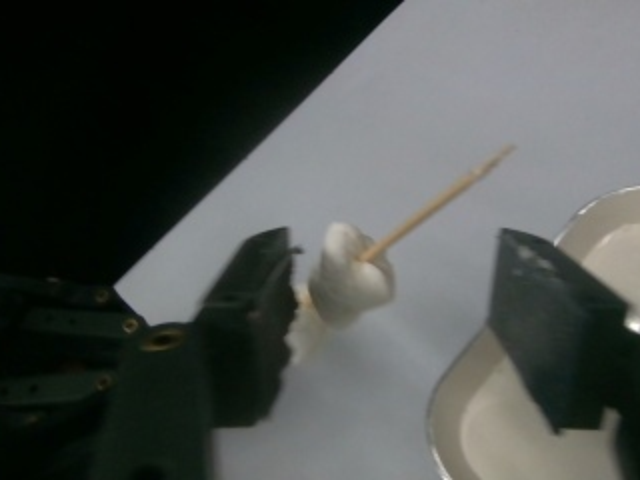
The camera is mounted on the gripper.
Q1. Depth estimate for the top marshmallow at 353,273, please.
A1. Measured from the camera, the top marshmallow at 353,273 is 10.8 centimeters away.

Q2. Depth estimate for the surface at 275,119, please.
A2. Measured from the camera, the surface at 275,119 is 68.3 centimeters away.

Q3. Depth estimate for the surface at 447,433, please.
A3. Measured from the camera, the surface at 447,433 is 17.4 centimeters away.

Q4. Depth estimate for the surface at 29,395, please.
A4. Measured from the camera, the surface at 29,395 is 15.2 centimeters away.

Q5. Depth estimate for the surface at 421,31, please.
A5. Measured from the camera, the surface at 421,31 is 40.3 centimeters away.

Q6. Depth estimate for the surface at 461,119, please.
A6. Measured from the camera, the surface at 461,119 is 29.9 centimeters away.

